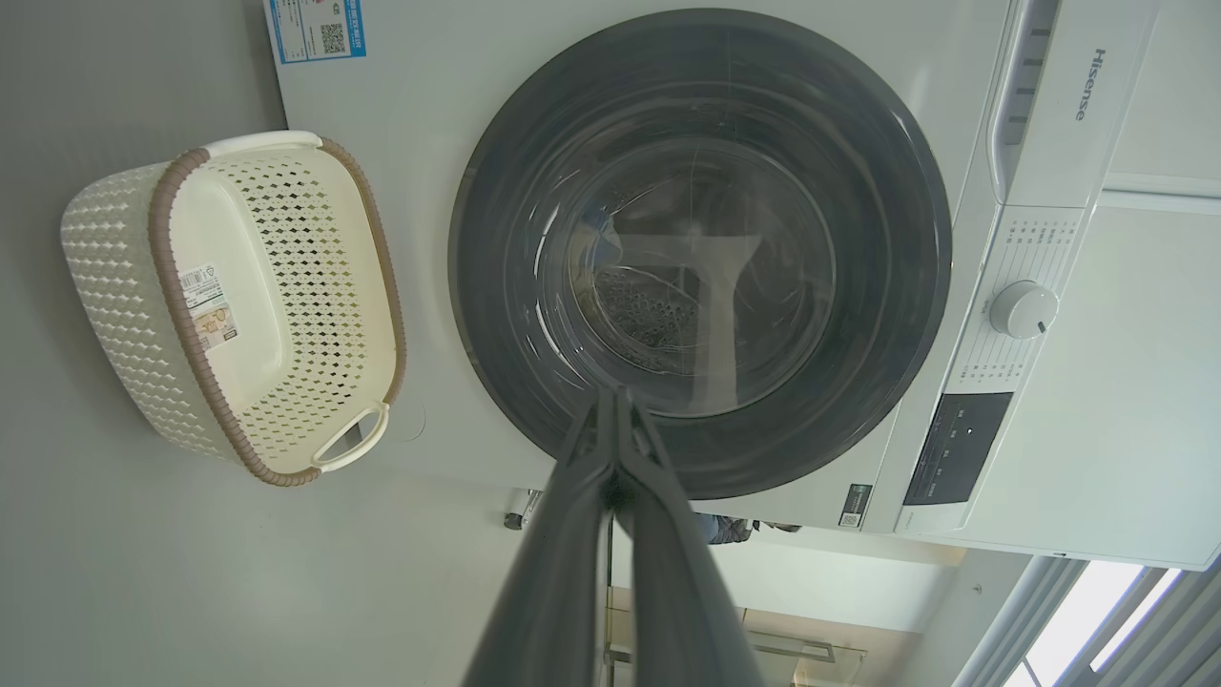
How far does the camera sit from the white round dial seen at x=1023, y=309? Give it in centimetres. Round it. 39 centimetres
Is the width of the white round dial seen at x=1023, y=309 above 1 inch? yep
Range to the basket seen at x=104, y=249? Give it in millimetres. 282 millimetres
